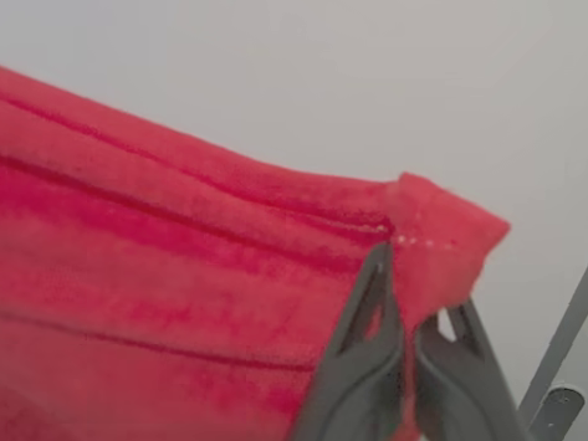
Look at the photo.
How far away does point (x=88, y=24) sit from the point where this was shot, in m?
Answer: About 0.468 metres
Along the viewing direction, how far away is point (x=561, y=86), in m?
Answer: About 0.404 metres
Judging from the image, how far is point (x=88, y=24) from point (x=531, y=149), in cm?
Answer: About 34.2 centimetres
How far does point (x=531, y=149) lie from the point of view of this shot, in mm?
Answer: About 443 millimetres
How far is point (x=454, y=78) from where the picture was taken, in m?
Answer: About 0.421 metres
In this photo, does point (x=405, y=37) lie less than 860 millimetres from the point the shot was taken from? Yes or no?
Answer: Yes
